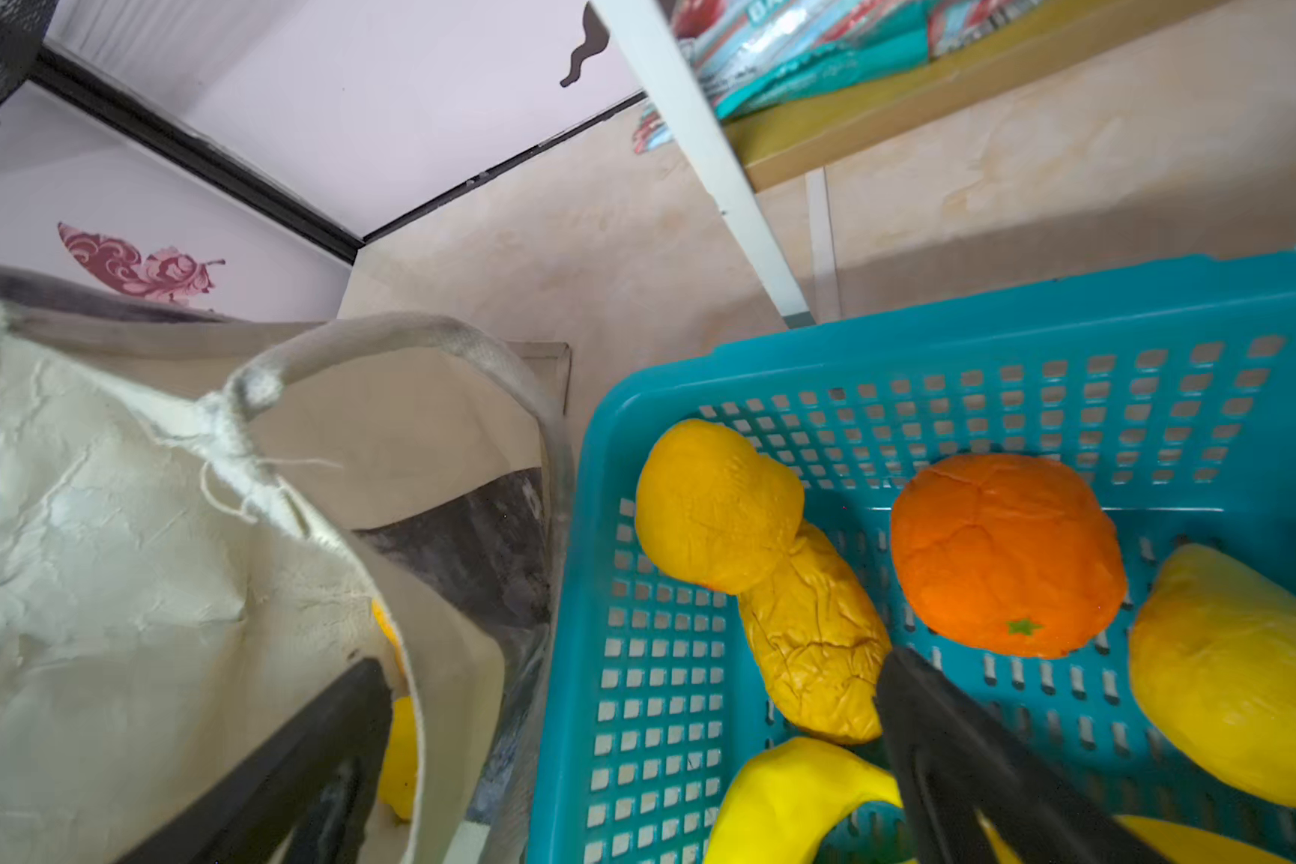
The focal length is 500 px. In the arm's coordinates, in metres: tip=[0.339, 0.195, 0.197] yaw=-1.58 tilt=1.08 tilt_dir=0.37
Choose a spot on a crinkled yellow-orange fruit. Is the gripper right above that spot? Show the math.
Crinkled yellow-orange fruit: at (816, 631)
Going straight down, the gripper lands at: (828, 679)
Error right in the image ≈ -0.001 m
Error up in the image ≈ 0.015 m
Image right, in the arm's axes = (cos(yaw), sin(yaw)) = (cos(-1.58), sin(-1.58)) = (-0.009, -1.000)
Image up, in the arm's axes = (-sin(yaw), cos(yaw)) = (1.000, -0.009)
Move = error right × image right + error up × image up = -0.001 × (-0.009, -1.000) + 0.015 × (1.000, -0.009) = (0.015, 0.001) m
Target = tip + move = (0.339, 0.195) + (0.015, 0.001) = (0.354, 0.196) m
Distance to move = √(0.015² + 0.001²) = 0.015 m
Lined up (within 0.02 m)? 0.015 < 0.02, so yes
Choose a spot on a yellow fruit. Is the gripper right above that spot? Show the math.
Yellow fruit: at (716, 500)
Going straight down, the gripper lands at: (828, 679)
Error right in the image ≈ -0.013 m
Error up in the image ≈ 0.054 m
Image right, in the arm's axes = (cos(yaw), sin(yaw)) = (cos(-1.58), sin(-1.58)) = (-0.009, -1.000)
Image up, in the arm's axes = (-sin(yaw), cos(yaw)) = (1.000, -0.009)
Move = error right × image right + error up × image up = -0.013 × (-0.009, -1.000) + 0.054 × (1.000, -0.009) = (0.054, 0.013) m
Target = tip + move = (0.339, 0.195) + (0.054, 0.013) = (0.393, 0.208) m
Distance to move = √(0.054² + 0.013²) = 0.056 m
Lined up (within 0.02 m)? 0.056 ≥ 0.02, so no
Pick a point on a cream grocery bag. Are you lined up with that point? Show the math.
Cream grocery bag: at (162, 662)
Going straight down, the gripper lands at: (828, 679)
Error right in the image ≈ -0.324 m
Error up in the image ≈ 0.011 m
Image right, in the arm's axes = (cos(yaw), sin(yaw)) = (cos(-1.58), sin(-1.58)) = (-0.009, -1.000)
Image up, in the arm's axes = (-sin(yaw), cos(yaw)) = (1.000, -0.009)
Move = error right × image right + error up × image up = -0.324 × (-0.009, -1.000) + 0.011 × (1.000, -0.009) = (0.014, 0.324) m
Target = tip + move = (0.339, 0.195) + (0.014, 0.324) = (0.353, 0.519) m
Distance to move = √(0.014² + 0.324²) = 0.324 m
Lined up (within 0.02 m)? 0.324 ≥ 0.02, so no
